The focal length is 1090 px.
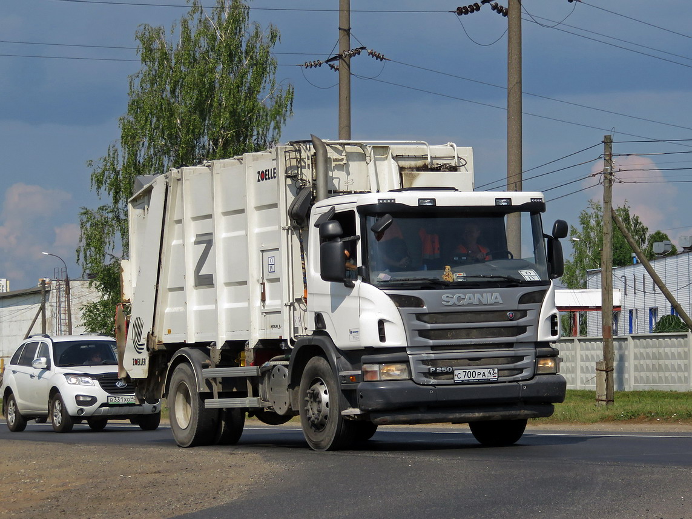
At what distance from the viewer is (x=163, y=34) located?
139 feet

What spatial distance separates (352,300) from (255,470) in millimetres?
2047

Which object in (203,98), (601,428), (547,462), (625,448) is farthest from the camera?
(203,98)

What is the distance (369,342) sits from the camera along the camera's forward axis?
11062 mm

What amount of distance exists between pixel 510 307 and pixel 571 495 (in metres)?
3.57

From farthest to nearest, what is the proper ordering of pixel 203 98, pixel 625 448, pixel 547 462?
pixel 203 98 > pixel 625 448 > pixel 547 462

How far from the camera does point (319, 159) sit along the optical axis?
12711 mm

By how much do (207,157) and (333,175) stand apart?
29380 mm

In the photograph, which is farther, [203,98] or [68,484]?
[203,98]

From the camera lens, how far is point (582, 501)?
7.70 meters

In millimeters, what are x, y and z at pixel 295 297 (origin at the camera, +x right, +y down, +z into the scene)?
(-593, 445, 12680)

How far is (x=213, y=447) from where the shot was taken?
1408 centimetres

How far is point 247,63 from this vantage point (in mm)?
42250

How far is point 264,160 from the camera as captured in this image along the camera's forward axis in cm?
1316

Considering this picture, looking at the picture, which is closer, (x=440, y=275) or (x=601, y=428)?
(x=440, y=275)

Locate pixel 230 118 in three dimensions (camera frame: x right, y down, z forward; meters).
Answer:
(-4.34, -5.29, 40.81)

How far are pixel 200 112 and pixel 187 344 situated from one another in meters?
27.7

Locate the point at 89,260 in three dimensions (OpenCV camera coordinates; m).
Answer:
(-9.89, 0.02, 41.91)

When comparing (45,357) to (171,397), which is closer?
(171,397)

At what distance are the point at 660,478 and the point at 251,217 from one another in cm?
636

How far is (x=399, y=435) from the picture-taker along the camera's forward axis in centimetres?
1588

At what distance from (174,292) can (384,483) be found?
661cm

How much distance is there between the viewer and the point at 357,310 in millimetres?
11234
